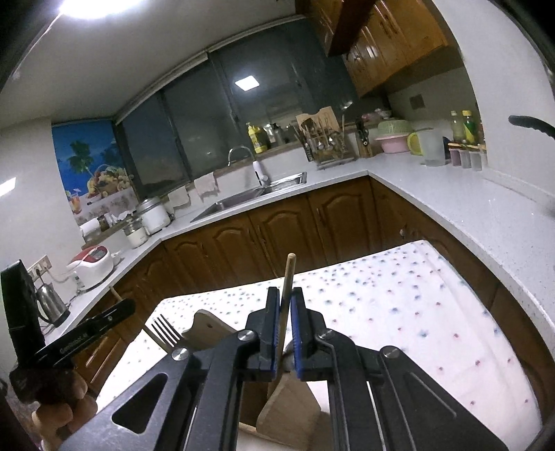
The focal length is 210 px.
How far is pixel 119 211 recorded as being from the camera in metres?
1.656

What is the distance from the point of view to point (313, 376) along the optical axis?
0.065 m

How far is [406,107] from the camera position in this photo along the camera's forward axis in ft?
3.754

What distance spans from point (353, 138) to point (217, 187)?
1.155m

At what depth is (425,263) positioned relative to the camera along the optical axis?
1.159ft

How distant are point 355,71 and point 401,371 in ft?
5.705

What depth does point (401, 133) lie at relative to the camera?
43.49 inches

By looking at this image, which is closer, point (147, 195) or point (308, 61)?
point (308, 61)

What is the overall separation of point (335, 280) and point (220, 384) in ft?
1.328

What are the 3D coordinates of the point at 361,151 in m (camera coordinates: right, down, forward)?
(0.566, -0.614, 1.361)

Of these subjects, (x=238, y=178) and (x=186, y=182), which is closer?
(x=238, y=178)

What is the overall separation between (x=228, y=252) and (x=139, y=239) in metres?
0.765

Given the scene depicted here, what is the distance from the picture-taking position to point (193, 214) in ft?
5.381

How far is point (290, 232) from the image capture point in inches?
48.37

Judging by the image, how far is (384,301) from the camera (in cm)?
32.7

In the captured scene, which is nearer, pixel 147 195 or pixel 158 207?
pixel 158 207

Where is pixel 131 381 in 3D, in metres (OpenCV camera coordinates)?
(-0.329, 0.313, 0.297)
